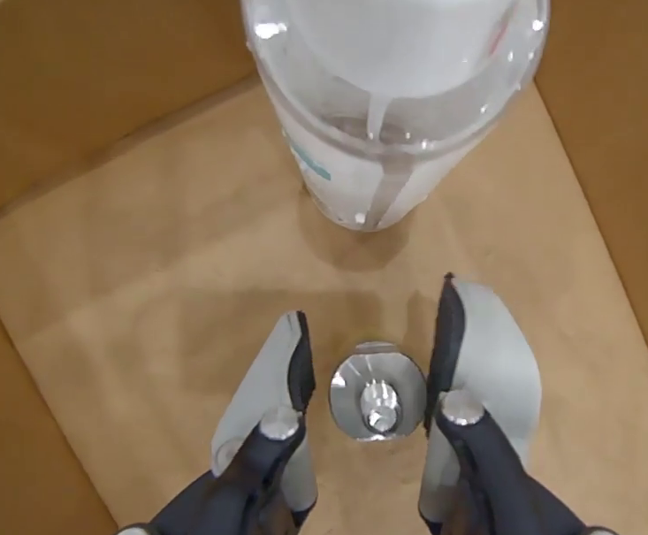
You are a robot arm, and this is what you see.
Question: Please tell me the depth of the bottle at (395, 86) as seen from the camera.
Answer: Roughly 5.0 centimeters from the viewpoint.

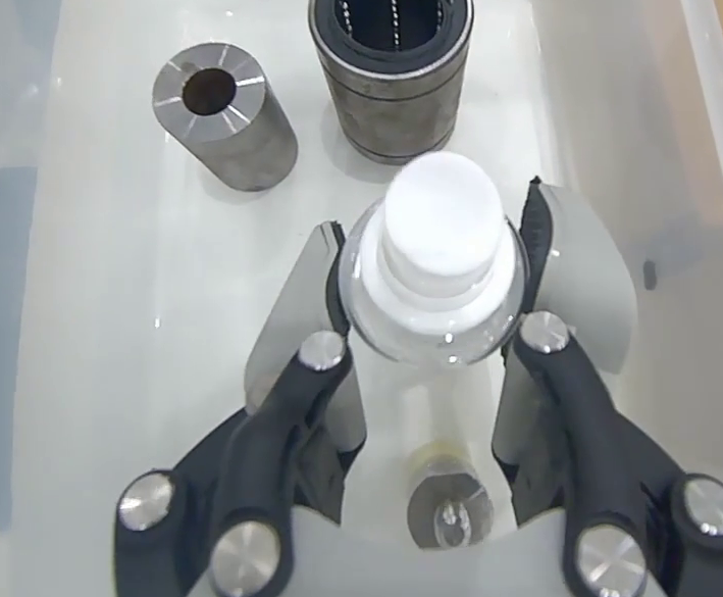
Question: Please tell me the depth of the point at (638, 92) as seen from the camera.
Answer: Roughly 13.2 centimeters from the viewpoint.

